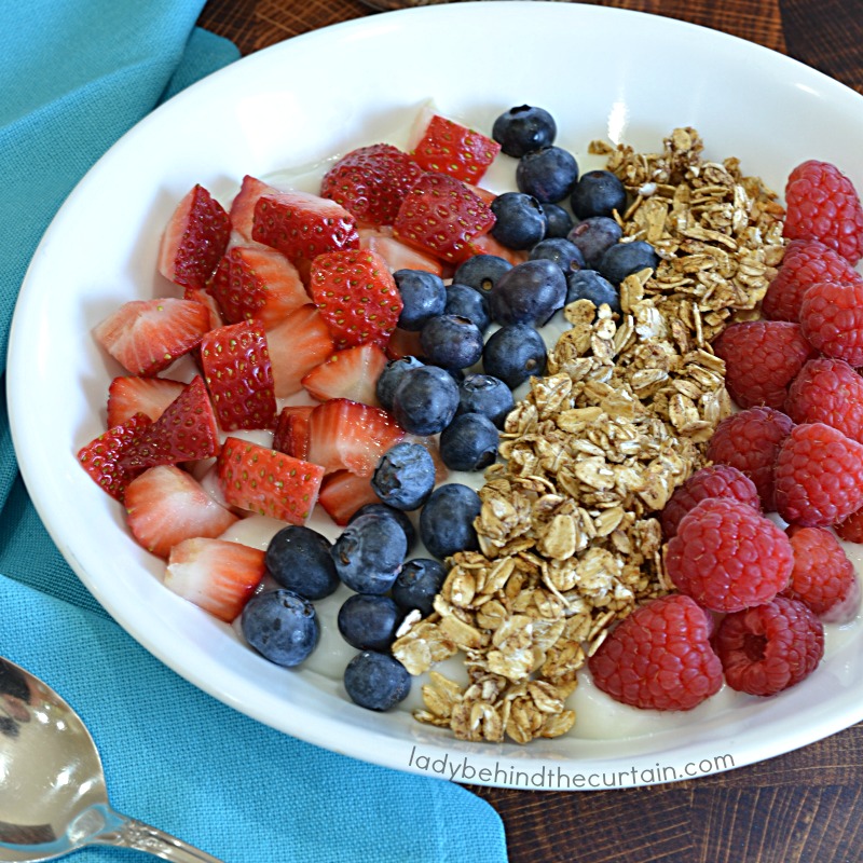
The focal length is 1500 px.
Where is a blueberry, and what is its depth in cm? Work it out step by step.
Pixel: (370, 553)
Endpoints: (355, 590), (385, 516)
Size in pixels = √((385 − 355)² + (590 − 516)²) = 80 px
True size ≈ 1.5 cm
Distance from the camera = focal length × true size / size in pixels = 1500 × 1.5 / 80 = 28.1 cm
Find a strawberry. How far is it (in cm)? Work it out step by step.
Pixel: (152, 332)
Endpoints: (100, 344), (208, 319)
Size in pixels = √((208 − 100)² + (344 − 319)²) = 111 px
True size ≈ 2.3 cm
Distance from the camera = focal length × true size / size in pixels = 1500 × 2.3 / 111 = 31.1 cm
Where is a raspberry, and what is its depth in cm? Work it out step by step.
Pixel: (659, 657)
Endpoints: (592, 677), (709, 642)
Size in pixels = √((709 − 592)² + (677 − 642)²) = 122 px
True size ≈ 2.2 cm
Distance from the camera = focal length × true size / size in pixels = 1500 × 2.2 / 122 = 27.0 cm
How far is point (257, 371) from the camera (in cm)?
30.5
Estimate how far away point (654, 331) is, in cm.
31.8
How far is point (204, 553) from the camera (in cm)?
28.9
